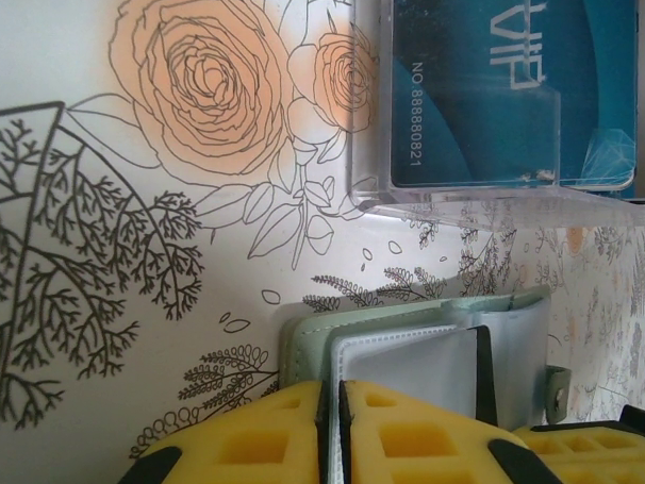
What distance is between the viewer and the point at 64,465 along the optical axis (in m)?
0.06

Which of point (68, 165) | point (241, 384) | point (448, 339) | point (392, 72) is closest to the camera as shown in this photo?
point (68, 165)

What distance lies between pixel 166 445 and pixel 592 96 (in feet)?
0.36

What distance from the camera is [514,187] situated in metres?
0.10

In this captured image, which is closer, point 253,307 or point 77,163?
point 77,163

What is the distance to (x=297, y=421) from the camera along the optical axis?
7.0cm

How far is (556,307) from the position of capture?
9.32 inches

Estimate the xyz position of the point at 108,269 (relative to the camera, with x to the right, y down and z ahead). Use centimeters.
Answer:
(-3.5, 0.5, 6.8)

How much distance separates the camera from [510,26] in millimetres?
97

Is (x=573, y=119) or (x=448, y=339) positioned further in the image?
(x=448, y=339)

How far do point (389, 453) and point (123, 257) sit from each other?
0.183 feet

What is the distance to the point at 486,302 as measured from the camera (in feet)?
0.51

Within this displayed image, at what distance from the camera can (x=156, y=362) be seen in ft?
0.24

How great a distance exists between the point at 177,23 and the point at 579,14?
8.8cm

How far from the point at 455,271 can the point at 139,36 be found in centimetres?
12.2

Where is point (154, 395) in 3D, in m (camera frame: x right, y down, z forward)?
(-0.030, 0.027, 0.074)

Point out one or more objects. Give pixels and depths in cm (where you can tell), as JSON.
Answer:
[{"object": "card holder", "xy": [302, 346], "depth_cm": 9.6}, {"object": "clear stand", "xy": [460, 197]}, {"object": "floral tabletop", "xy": [79, 341], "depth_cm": 6.5}, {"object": "blue card", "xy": [493, 85], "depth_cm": 9.8}]

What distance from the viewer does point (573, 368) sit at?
10.36 inches
